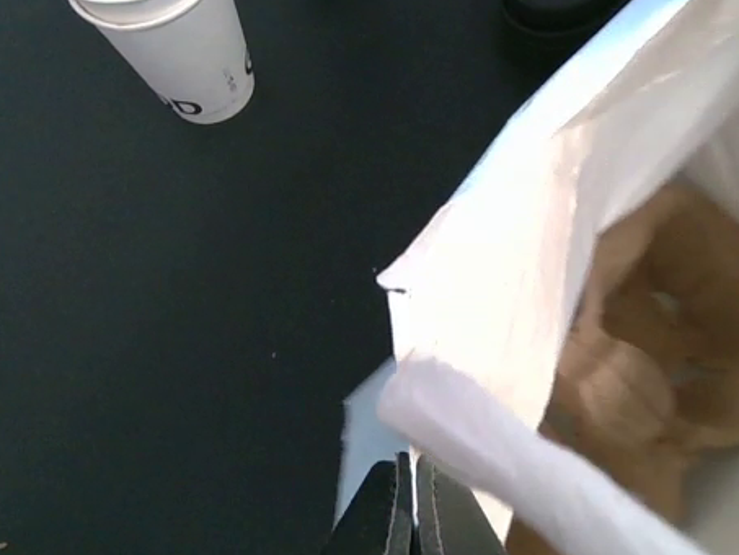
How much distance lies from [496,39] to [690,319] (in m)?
0.243

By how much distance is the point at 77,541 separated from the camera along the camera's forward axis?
14.09 inches

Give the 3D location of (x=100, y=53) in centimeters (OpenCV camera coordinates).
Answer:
(-19.7, -16.5, 47.9)

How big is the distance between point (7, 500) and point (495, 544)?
387 mm

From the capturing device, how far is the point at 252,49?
463 mm

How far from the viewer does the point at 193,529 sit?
0.353m

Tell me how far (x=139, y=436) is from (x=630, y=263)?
28.4cm

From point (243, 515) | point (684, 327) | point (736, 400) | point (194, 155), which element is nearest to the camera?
point (736, 400)

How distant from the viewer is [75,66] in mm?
478

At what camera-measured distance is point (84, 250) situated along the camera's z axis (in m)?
0.422

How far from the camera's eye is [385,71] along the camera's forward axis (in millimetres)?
444

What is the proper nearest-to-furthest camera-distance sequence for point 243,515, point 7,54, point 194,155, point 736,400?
point 736,400
point 243,515
point 194,155
point 7,54

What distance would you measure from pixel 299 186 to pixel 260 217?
3.2cm

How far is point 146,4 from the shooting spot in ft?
1.090

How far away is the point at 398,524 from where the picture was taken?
0.232 ft

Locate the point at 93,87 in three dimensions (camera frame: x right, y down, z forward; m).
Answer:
(-0.197, -0.136, 0.469)

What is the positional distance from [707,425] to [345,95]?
0.302m

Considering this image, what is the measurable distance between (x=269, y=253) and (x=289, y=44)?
16.2 cm

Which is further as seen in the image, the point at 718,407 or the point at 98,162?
the point at 98,162

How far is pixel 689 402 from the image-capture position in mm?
301

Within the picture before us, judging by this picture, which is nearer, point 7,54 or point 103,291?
point 103,291

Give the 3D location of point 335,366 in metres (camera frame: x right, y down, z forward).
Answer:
(-0.019, 0.051, 0.375)

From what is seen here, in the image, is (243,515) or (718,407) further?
(243,515)
